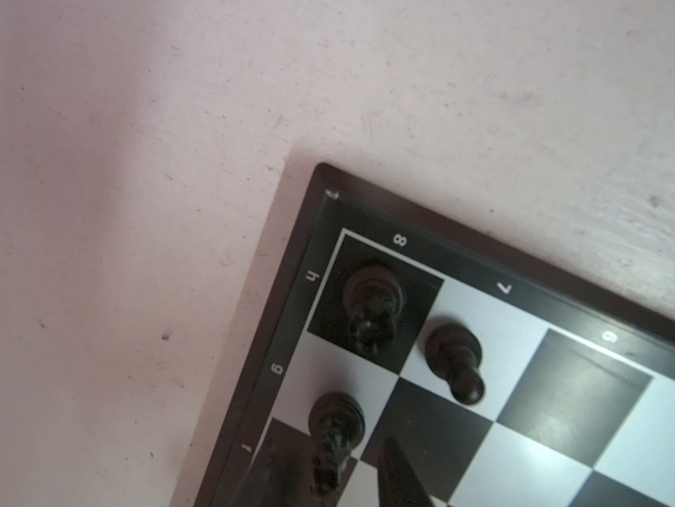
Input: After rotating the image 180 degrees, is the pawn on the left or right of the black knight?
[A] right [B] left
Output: B
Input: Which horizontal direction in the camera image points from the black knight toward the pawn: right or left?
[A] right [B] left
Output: A
